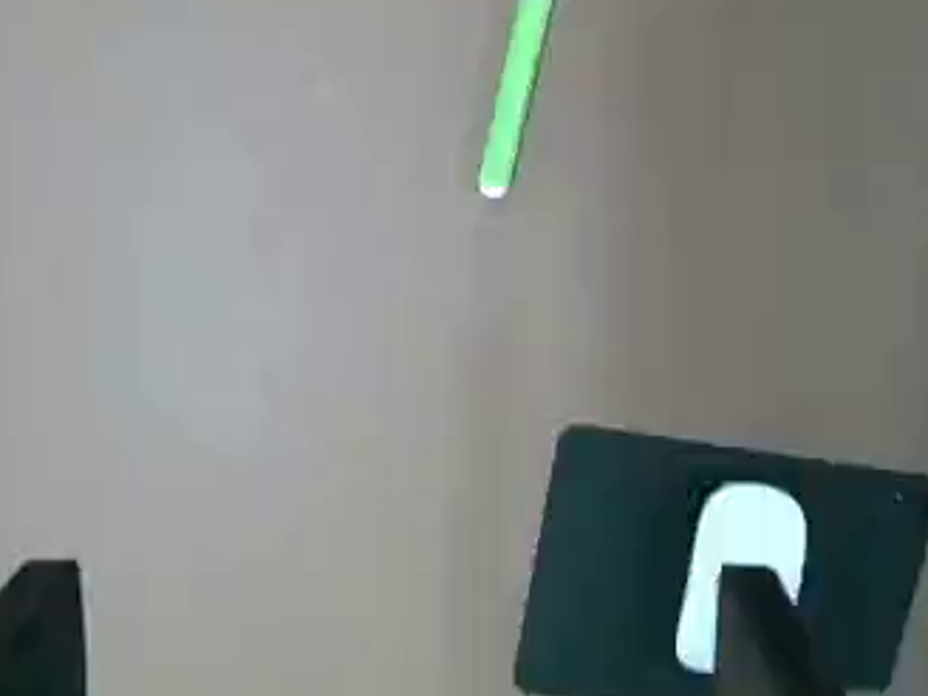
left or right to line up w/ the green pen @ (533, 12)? Relative to the gripper, the green pen @ (533, 12) is on the right.
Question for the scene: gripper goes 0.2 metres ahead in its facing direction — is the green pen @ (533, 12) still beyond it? yes
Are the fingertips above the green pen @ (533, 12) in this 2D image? No.
